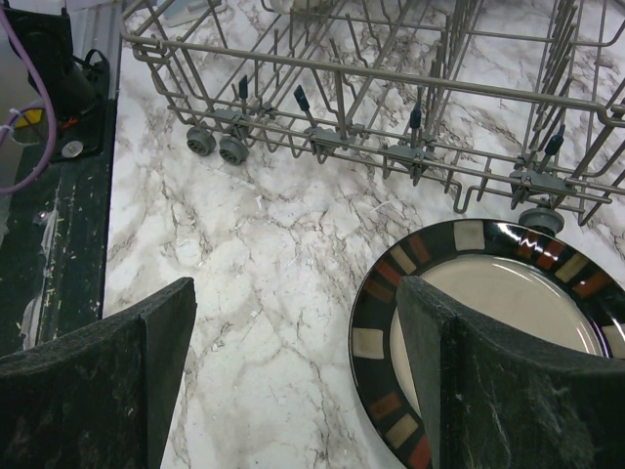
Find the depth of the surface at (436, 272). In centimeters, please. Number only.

33.7

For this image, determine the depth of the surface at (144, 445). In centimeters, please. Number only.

10.1

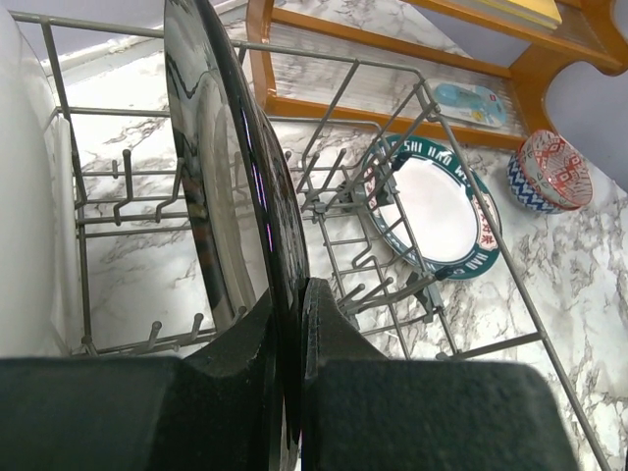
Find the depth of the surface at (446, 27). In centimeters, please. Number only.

71.4

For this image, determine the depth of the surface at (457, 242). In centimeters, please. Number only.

47.7

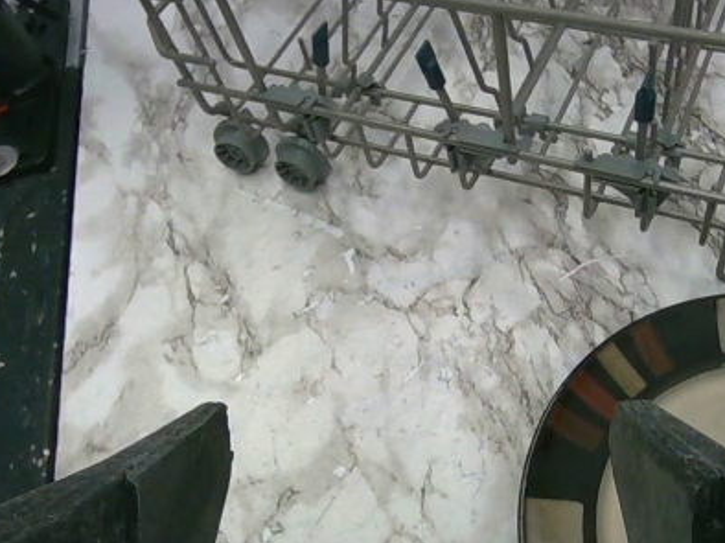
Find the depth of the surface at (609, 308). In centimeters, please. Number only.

37.5

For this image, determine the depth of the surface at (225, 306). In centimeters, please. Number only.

43.5

